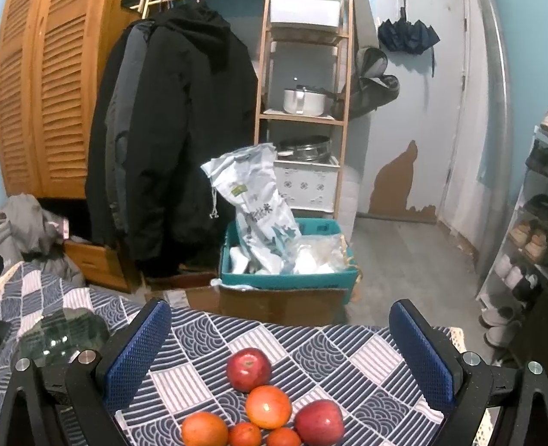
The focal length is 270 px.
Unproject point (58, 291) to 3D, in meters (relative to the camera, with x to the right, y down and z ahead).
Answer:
(-0.508, 0.158, 0.458)

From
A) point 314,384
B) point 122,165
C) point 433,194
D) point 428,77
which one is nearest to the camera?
point 314,384

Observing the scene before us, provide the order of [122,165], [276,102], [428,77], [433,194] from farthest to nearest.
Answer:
[433,194]
[428,77]
[276,102]
[122,165]

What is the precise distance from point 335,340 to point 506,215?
4.288 feet

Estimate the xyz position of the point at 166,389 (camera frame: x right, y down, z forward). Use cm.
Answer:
(-16.5, 25.2, 32.3)

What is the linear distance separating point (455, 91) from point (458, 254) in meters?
1.09

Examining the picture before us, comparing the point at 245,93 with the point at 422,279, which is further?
the point at 422,279

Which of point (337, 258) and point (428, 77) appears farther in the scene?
point (428, 77)

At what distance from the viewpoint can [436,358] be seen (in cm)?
6.5

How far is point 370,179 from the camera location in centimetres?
167.6

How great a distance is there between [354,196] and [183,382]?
1.09 m

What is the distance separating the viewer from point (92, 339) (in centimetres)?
38.8

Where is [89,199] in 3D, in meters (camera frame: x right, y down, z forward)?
(-0.593, -0.078, 0.702)

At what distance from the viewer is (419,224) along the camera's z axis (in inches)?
68.31

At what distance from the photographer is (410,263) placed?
1320 millimetres

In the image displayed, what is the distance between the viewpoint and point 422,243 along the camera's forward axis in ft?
4.91

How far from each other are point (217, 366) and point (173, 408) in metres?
0.11

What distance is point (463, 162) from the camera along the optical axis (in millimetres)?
1451

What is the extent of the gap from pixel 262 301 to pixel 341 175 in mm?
475

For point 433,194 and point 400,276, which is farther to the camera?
point 433,194

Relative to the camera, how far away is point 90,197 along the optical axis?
0.70 meters

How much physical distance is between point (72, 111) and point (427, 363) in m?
1.03

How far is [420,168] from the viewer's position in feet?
5.25
